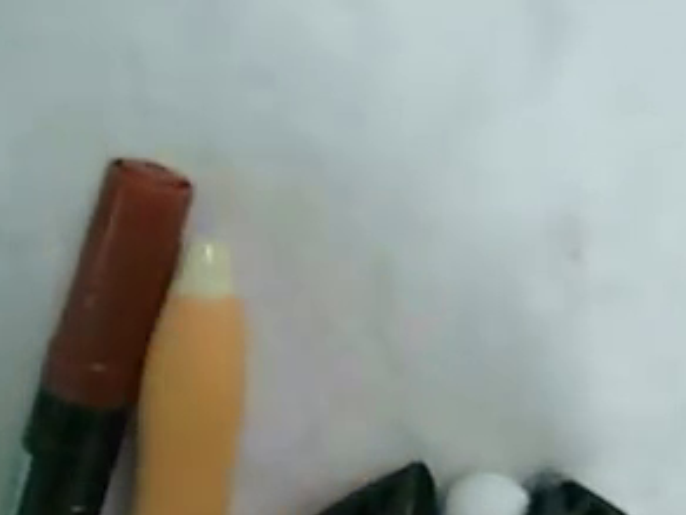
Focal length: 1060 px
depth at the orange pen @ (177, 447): 12.9cm.
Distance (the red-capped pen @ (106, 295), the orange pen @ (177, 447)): 2.0cm.
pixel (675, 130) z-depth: 12.2cm.
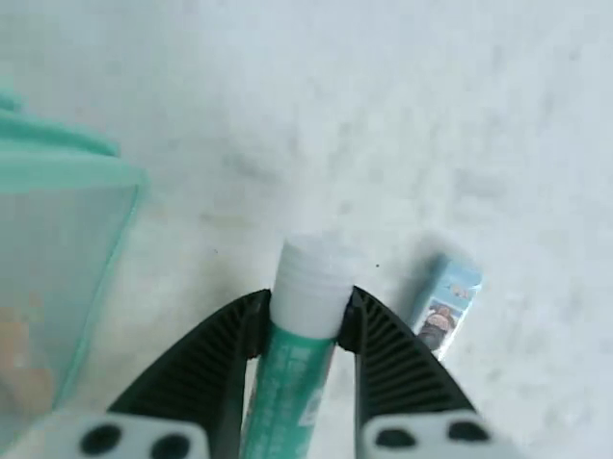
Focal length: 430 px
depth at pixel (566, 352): 17.0cm.
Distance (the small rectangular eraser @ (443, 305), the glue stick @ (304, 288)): 6.3cm.
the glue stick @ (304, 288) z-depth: 12.2cm.
